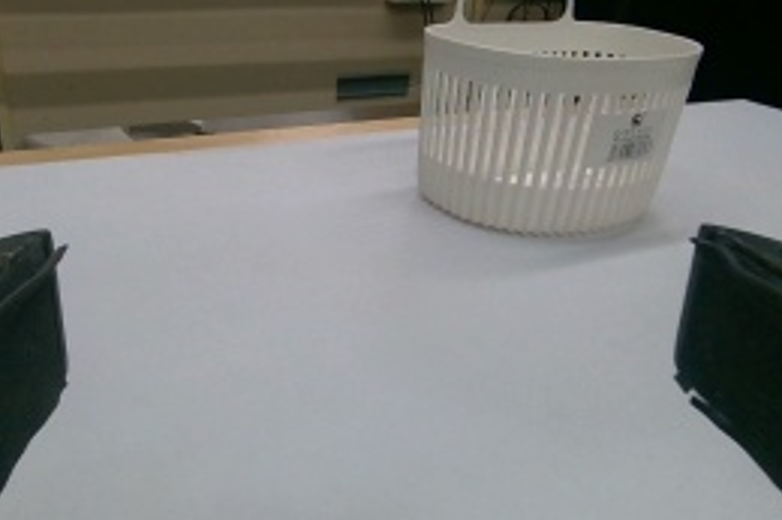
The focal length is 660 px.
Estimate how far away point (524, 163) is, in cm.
34.7
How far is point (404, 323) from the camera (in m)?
0.285
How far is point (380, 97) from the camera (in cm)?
172.5
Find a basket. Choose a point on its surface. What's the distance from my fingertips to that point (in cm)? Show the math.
Where the fingertips would meet: pixel (357, 256), depth ≈ 11.4 cm
Basket: pixel (551, 97), depth ≈ 32.8 cm
Forward = object depth - fingertip depth = 32.8 - 11.4 = 21.4 cm
Right of the fingertips ≈ 11.6 cm
Down from the fingertips ≈ -6.6 cm
Distance = √(forward² + right² + down²) = √(21.4² + 11.6² + (-6.6)²) = 25.2 cm
